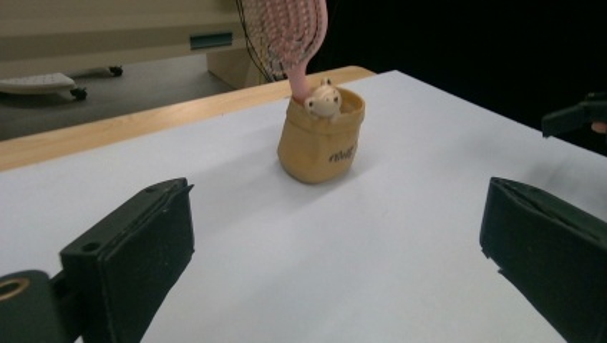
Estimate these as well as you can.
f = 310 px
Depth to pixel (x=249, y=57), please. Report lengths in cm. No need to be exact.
165 cm
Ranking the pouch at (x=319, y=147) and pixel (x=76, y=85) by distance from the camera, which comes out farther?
Pixel (x=76, y=85)
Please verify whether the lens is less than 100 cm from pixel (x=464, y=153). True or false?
True
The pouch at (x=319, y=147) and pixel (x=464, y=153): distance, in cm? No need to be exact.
23 cm
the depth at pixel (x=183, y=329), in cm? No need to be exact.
19 cm
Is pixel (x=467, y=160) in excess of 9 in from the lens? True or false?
True
